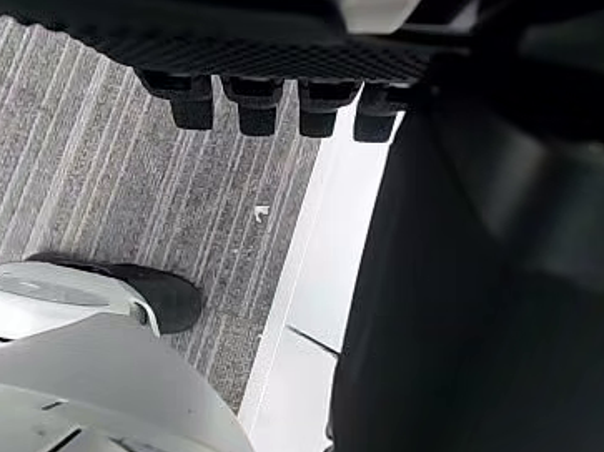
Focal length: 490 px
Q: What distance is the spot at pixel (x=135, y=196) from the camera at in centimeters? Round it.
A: 59
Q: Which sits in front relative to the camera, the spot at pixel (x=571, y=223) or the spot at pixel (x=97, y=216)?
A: spot at pixel (x=571, y=223)
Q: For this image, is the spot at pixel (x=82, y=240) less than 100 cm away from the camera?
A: yes
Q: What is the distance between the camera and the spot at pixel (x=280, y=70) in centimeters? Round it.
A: 7
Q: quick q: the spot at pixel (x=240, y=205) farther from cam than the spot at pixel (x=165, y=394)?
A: yes
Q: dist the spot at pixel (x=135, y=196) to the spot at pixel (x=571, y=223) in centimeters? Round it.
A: 59
